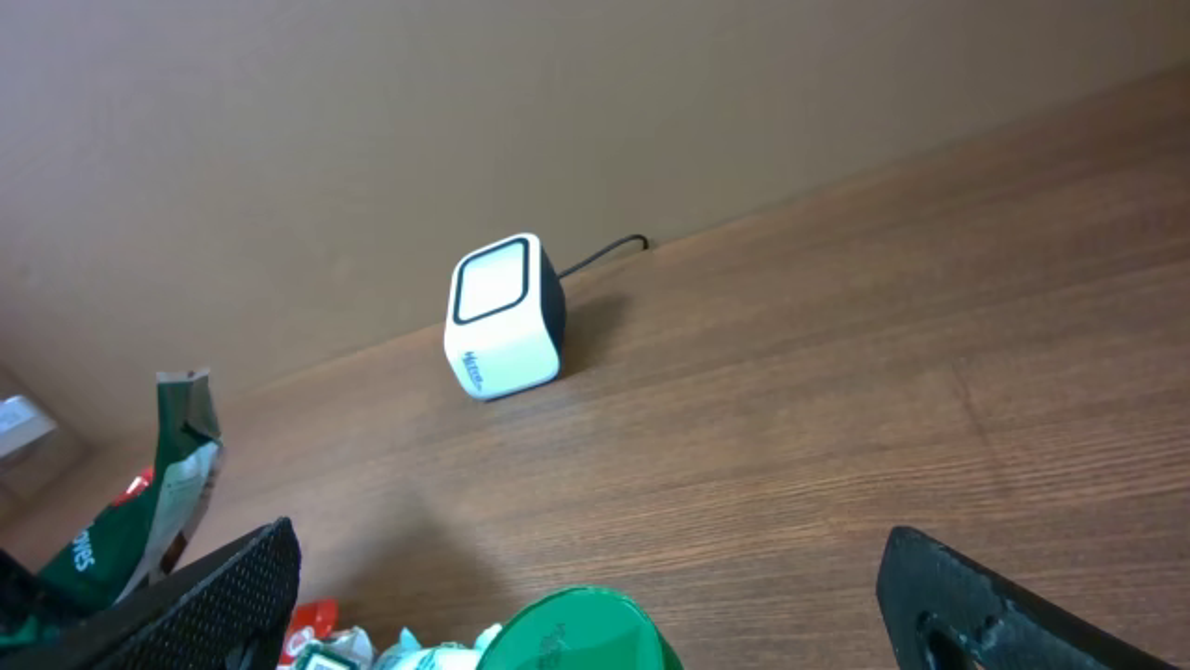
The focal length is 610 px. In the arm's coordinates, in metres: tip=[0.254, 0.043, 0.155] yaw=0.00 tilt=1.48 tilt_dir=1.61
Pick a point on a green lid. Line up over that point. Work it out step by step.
Green lid: at (584, 629)
Where the gripper would land: below the image
Error right in the image ~ -0.040 m
Error up in the image ~ 0.052 m
Image right, in the arm's axes = (cos(yaw), sin(yaw)) = (cos(0.00), sin(0.00)) = (1.000, 0.000)
Image up, in the arm's axes = (-sin(yaw), cos(yaw)) = (0.000, 1.000)
Move = error right * image right + error up * image up = -0.040 * (1.000, 0.000) + 0.052 * (0.000, 1.000) = (-0.040, 0.052) m
Target = tip + move = (0.254, 0.043) + (-0.040, 0.052) = (0.214, 0.095) m
Length of the move = sqrt((-0.040)**2 + 0.052**2) = 0.066 m
Lined up before the move (within 0.02 m)? 0.066 >= 0.02, so no
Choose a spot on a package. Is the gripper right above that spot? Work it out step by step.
Package: at (121, 555)
Where the gripper would land: below the image
Error right in the image ~ -0.267 m
Error up in the image ~ 0.126 m
Image right, in the arm's axes = (cos(yaw), sin(yaw)) = (cos(0.00), sin(0.00)) = (1.000, 0.000)
Image up, in the arm's axes = (-sin(yaw), cos(yaw)) = (0.000, 1.000)
Move = error right * image right + error up * image up = -0.267 * (1.000, 0.000) + 0.126 * (0.000, 1.000) = (-0.267, 0.126) m
Target = tip + move = (0.254, 0.043) + (-0.267, 0.126) = (-0.013, 0.169) m
Length of the move = sqrt((-0.267)**2 + 0.126**2) = 0.295 m
Lined up (within 0.02 m)? 0.295 >= 0.02, so no
